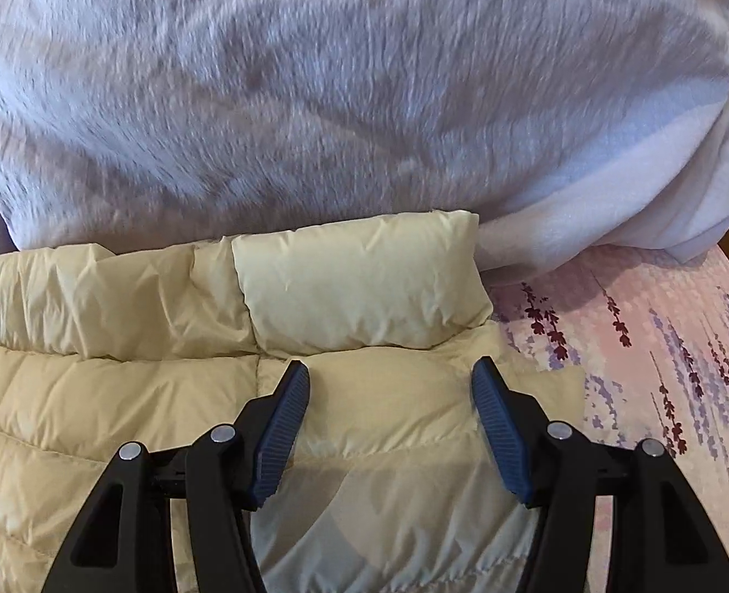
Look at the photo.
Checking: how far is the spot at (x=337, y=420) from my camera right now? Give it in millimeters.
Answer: 121 mm
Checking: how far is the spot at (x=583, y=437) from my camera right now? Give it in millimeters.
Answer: 66 mm
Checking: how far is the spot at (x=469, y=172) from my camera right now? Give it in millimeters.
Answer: 158 mm
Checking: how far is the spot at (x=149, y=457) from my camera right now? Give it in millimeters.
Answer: 68 mm
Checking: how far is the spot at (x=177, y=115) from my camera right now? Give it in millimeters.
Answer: 119 mm
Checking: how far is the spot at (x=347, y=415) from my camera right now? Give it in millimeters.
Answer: 122 mm
